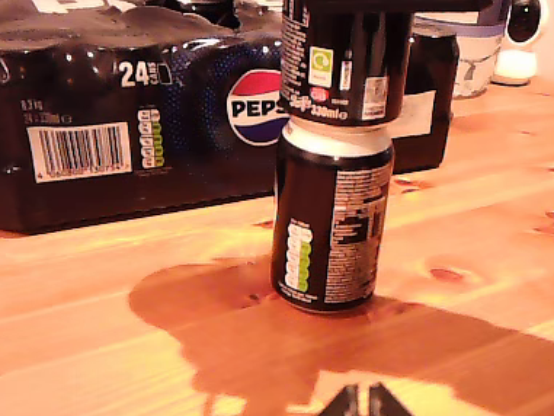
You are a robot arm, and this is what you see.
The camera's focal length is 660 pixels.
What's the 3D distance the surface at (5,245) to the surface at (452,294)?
291 millimeters
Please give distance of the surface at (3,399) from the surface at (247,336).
123 millimeters
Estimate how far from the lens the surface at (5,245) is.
444 millimeters
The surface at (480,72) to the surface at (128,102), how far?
499 millimeters
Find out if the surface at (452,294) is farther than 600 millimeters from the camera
nope
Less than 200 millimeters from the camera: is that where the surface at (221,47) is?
nope
